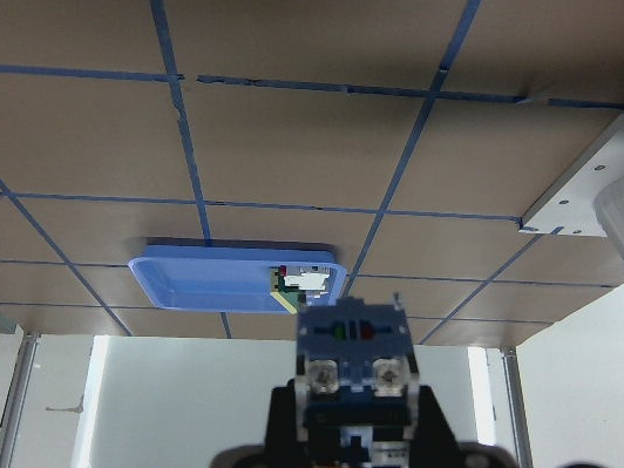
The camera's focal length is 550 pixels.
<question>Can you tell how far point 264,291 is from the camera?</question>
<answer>About 40 inches</answer>
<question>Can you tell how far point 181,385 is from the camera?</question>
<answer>About 95 inches</answer>
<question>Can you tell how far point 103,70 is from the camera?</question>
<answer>About 19 inches</answer>
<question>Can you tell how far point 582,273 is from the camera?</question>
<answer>About 37 inches</answer>
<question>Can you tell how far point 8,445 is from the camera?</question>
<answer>About 47 inches</answer>
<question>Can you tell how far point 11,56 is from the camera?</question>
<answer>About 18 inches</answer>
